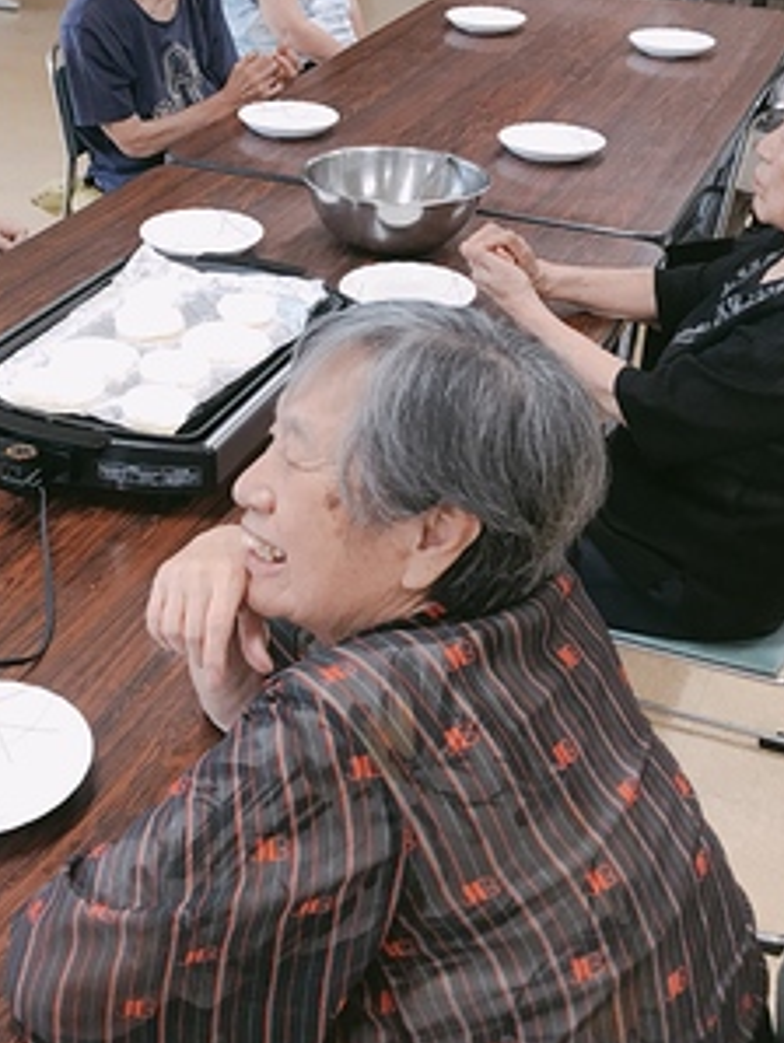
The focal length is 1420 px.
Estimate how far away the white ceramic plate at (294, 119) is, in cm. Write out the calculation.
Opposite edges: (238, 119), (339, 119)
Actual size ~ 18.4 cm
Apparent size = 339 - 238 = 101 px
Distance = focal length * actual size / apparent size = 1420 * 18.4 / 101 = 258.7 cm
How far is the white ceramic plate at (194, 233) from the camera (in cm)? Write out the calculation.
Opposite edges: (138, 233), (264, 233)
Actual size ~ 18.5 cm
Apparent size = 264 - 138 = 126 px
Distance = focal length * actual size / apparent size = 1420 * 18.5 / 126 = 208.5 cm
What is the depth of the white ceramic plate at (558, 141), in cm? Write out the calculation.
Opposite edges: (499, 143), (606, 143)
Actual size ~ 18.8 cm
Apparent size = 606 - 499 = 107 px
Distance = focal length * actual size / apparent size = 1420 * 18.8 / 107 = 249.5 cm
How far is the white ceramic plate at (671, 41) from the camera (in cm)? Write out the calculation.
Opposite edges: (628, 43), (716, 43)
Actual size ~ 18.9 cm
Apparent size = 716 - 628 = 88 px
Distance = focal length * actual size / apparent size = 1420 * 18.9 / 88 = 305.0 cm
